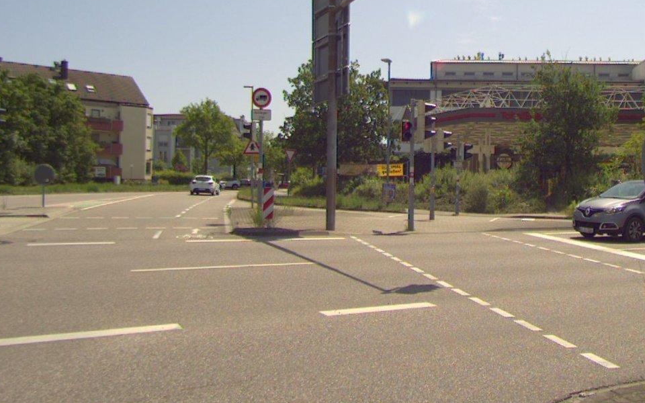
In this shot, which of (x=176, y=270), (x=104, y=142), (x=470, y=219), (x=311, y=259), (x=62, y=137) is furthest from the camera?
(x=104, y=142)

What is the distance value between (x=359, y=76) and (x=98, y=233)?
96.5 feet

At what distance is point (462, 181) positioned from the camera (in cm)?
3439

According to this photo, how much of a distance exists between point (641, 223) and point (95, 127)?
252 feet

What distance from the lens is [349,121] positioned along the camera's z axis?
40.9 m

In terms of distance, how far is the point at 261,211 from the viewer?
55.2 feet

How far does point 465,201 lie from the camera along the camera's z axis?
1258 inches

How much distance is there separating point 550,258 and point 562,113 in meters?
25.7

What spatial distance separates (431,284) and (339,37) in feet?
33.7

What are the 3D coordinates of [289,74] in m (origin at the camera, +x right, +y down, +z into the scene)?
(-2.15, -8.33, 45.59)

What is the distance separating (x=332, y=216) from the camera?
19694 mm

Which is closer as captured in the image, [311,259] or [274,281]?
[274,281]

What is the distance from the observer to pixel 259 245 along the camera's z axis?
41.9 feet

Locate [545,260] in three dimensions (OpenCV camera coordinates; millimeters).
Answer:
(3960, 1003, 11360)

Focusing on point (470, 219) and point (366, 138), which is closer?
point (470, 219)

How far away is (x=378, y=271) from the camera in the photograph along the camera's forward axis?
9967 mm

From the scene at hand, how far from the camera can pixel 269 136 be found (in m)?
44.9

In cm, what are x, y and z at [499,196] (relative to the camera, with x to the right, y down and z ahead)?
(863, -22, 3139)

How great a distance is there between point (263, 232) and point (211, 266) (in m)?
6.13

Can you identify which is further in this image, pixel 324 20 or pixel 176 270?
pixel 324 20

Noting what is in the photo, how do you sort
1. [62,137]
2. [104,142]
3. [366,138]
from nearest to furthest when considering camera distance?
1. [366,138]
2. [62,137]
3. [104,142]

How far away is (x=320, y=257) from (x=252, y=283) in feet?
8.06

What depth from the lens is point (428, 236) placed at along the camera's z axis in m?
15.0
